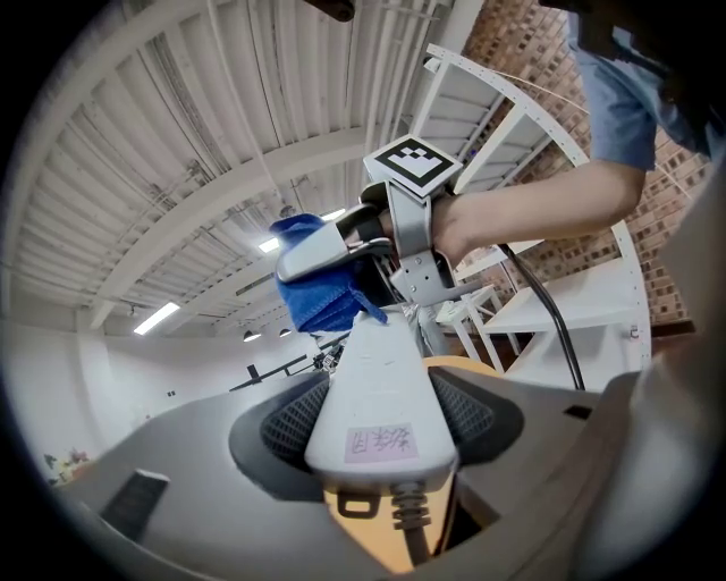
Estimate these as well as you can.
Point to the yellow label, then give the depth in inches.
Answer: not in the image
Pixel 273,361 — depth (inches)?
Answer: roughly 160.8 in
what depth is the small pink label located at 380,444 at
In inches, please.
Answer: roughly 1.9 in
